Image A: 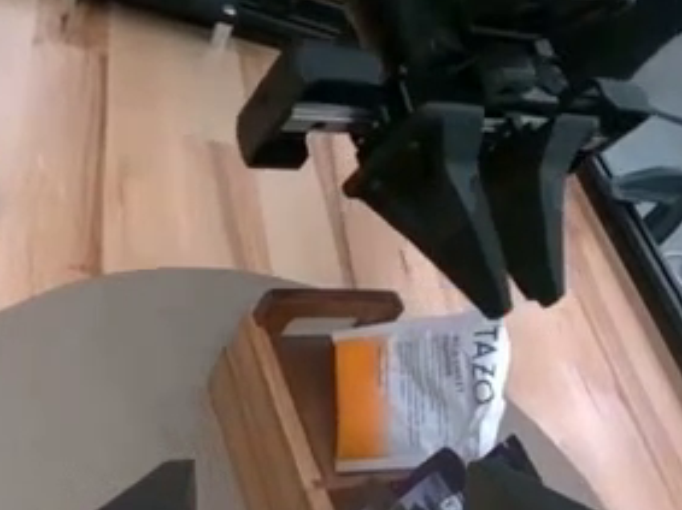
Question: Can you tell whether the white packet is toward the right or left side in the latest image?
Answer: right

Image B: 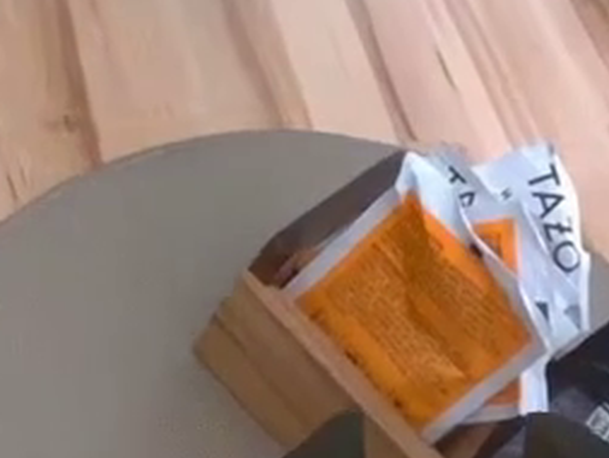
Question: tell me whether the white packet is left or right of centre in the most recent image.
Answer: right

